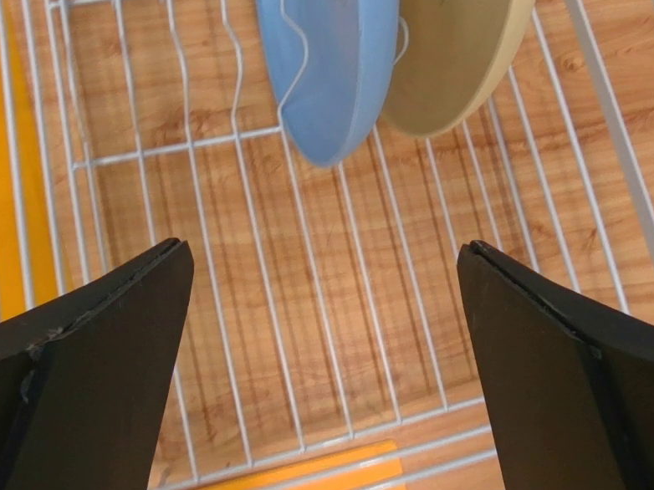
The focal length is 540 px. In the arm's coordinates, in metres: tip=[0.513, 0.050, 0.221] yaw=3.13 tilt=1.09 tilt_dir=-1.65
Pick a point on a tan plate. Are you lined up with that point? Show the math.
Tan plate: at (461, 4)
Going straight down, the gripper lands at: (284, 282)
Gap right in the image ≈ 0.081 m
Gap up in the image ≈ 0.131 m
Image right, in the arm's axes = (cos(yaw), sin(yaw)) = (cos(3.13), sin(3.13)) = (-1.000, 0.012)
Image up, in the arm's axes = (-sin(yaw), cos(yaw)) = (-0.012, -1.000)
Move = gap right × image right + gap up × image up = 0.081 × (-1.000, 0.012) + 0.131 × (-0.012, -1.000) = (-0.083, -0.130) m
Target = tip + move = (0.513, 0.050) + (-0.083, -0.130) = (0.430, -0.080) m
Length of the move = √((-0.083)² + (-0.130)²) = 0.154 m
Lined up (within 0.02 m)? 0.154 ≥ 0.02, so no
